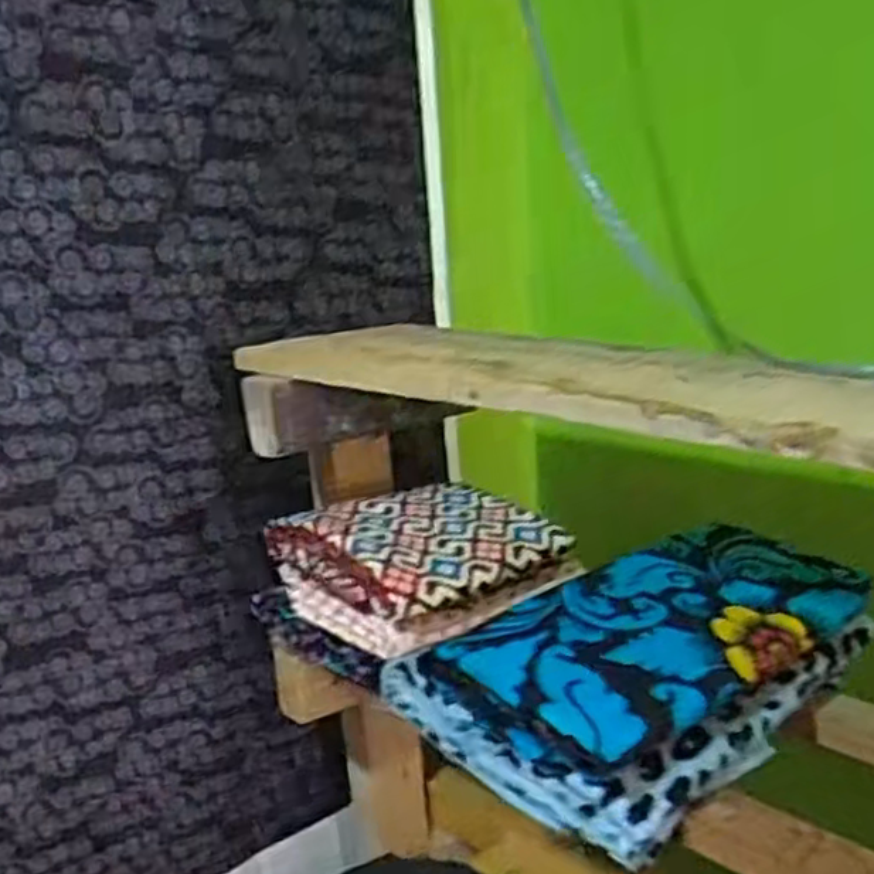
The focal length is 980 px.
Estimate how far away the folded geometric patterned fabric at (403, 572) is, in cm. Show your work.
Edges: (289, 605), (568, 531)
Actual size: about 21.3 cm
Size in the image = sqrt((568 - 289)^2 + (605 - 531)^2) = 289 px
Distance = focal length * actual size / size in the image = 980 * 21.3 / 289 = 72.2 cm
